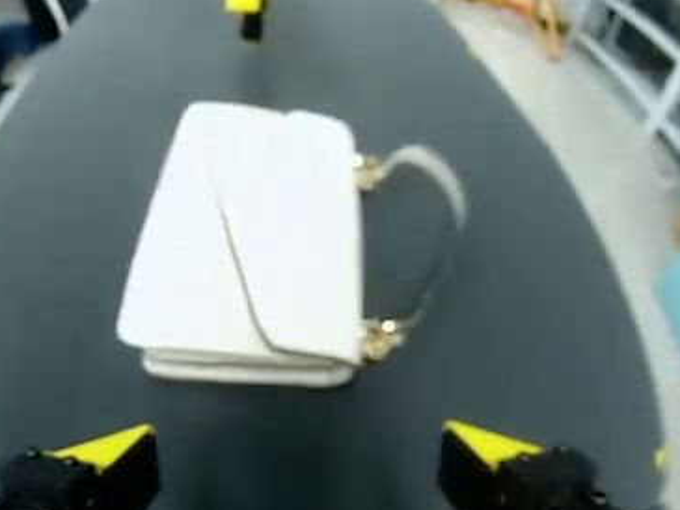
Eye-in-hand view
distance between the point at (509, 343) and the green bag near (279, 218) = green bag not visible
